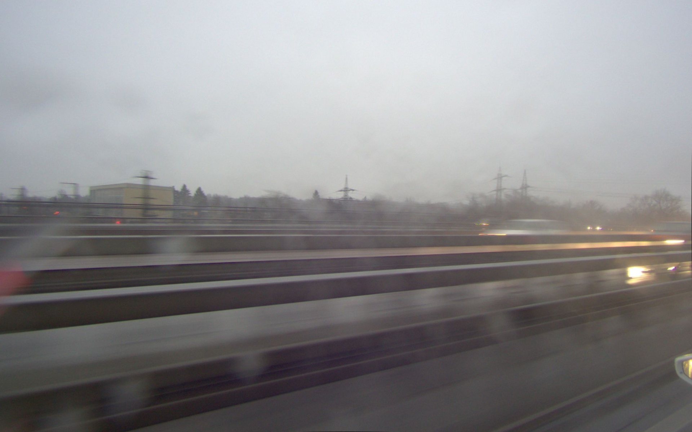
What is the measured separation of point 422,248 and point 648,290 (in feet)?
10.1

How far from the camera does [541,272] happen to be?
3930mm

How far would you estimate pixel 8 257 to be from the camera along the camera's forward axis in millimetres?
2827

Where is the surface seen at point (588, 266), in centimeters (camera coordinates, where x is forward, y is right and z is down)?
(440, 297, 57)

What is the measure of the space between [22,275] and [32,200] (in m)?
0.69

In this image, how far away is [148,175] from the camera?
53.9 meters

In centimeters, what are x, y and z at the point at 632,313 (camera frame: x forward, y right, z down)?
(518, 415, 133)

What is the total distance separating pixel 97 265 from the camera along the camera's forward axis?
3.33m

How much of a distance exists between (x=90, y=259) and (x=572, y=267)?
5.09 m

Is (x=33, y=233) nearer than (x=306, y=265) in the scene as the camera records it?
Yes

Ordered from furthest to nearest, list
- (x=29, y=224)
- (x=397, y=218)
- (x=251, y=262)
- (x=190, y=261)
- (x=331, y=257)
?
(x=397, y=218)
(x=331, y=257)
(x=251, y=262)
(x=190, y=261)
(x=29, y=224)

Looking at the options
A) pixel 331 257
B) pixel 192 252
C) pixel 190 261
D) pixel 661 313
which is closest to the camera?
pixel 192 252

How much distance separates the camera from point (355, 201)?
25040mm

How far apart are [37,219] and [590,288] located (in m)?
5.79

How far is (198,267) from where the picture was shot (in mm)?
3774

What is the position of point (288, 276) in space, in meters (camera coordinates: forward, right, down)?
(4.20, -0.71, 0.66)

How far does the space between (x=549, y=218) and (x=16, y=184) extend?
62.7ft

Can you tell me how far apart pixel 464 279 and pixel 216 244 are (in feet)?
7.84

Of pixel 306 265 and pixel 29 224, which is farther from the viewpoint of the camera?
pixel 306 265

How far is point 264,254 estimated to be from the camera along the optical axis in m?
3.98

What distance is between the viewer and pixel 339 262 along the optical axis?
4614mm

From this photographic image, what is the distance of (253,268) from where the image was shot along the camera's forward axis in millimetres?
4029

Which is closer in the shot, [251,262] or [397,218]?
[251,262]
